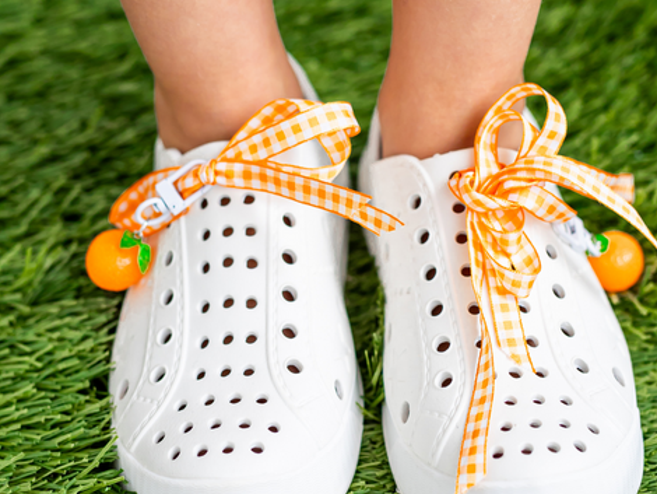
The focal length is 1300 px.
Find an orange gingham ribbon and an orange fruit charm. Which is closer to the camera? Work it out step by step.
Orange gingham ribbon: pixel (510, 241), depth: about 38.1 cm
Orange fruit charm: pixel (618, 262), depth: about 42.6 cm
Depths: 38.1 < 42.6
Closer to the camera: orange gingham ribbon
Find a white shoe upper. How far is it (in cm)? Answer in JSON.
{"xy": [241, 370], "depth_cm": 38.1}
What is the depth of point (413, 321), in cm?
39.3
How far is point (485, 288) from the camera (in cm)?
37.5
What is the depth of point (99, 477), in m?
0.39
